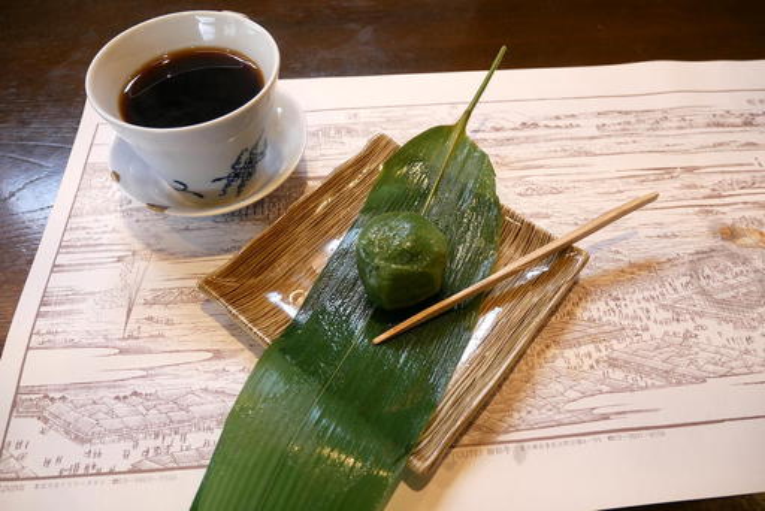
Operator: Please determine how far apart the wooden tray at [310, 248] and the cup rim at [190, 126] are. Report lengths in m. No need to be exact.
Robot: Roughly 0.07 meters.
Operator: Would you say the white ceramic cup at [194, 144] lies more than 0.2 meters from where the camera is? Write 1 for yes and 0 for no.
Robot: 1
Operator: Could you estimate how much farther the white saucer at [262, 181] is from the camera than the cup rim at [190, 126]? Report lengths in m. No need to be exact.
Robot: Roughly 0.04 meters.
